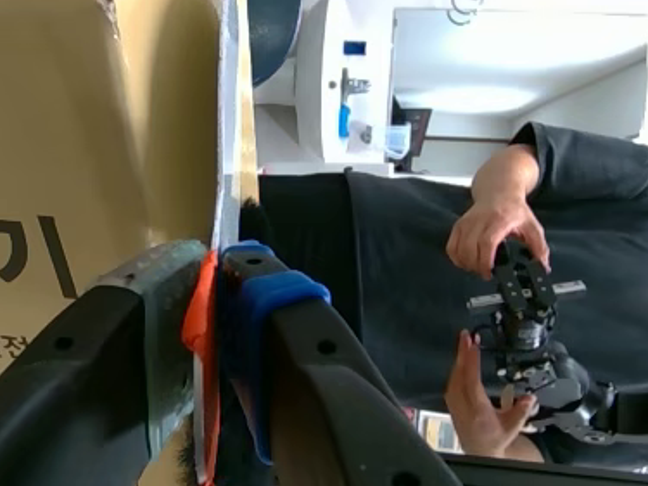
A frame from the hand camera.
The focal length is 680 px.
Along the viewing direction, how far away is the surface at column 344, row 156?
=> ~248.9 cm
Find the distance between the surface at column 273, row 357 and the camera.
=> ~9.5 cm
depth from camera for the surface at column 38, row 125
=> ~10.3 cm
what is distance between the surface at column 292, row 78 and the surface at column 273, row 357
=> ~238.0 cm
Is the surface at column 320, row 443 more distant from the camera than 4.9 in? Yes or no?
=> No
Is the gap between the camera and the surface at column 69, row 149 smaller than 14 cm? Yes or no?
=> Yes
